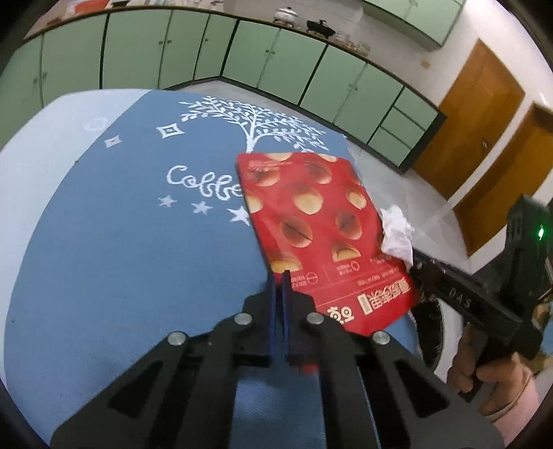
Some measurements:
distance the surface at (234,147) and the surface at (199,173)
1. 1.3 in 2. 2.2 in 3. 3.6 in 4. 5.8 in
2. 2.2 in
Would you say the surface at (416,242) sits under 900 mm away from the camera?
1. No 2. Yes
1. No
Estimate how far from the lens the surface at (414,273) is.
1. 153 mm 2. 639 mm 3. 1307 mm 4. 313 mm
1. 153 mm
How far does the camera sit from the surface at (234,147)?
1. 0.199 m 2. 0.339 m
1. 0.199 m
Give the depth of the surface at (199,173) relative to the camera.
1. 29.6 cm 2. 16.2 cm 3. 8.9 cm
2. 16.2 cm
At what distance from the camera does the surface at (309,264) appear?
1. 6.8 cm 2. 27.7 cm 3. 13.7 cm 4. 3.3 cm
3. 13.7 cm
